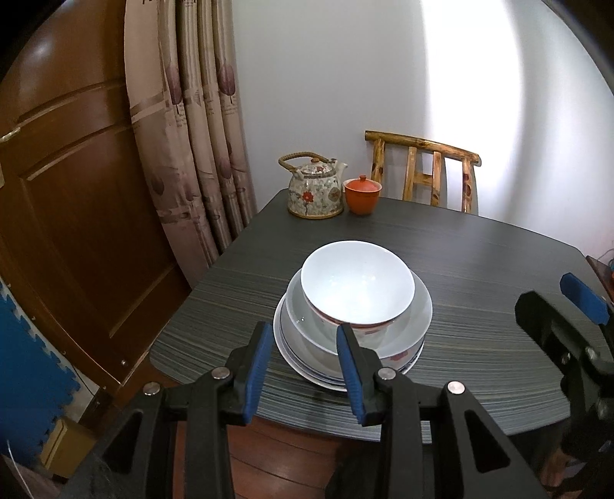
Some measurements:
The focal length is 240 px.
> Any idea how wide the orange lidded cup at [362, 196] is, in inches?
3.3 inches
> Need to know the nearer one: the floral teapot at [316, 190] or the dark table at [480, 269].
the dark table
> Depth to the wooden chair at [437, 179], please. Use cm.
64.5 centimeters
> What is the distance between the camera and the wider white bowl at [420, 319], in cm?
20.8 centimeters
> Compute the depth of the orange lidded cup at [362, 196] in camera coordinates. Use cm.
48.6 centimeters
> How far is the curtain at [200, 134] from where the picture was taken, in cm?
64.5 centimeters
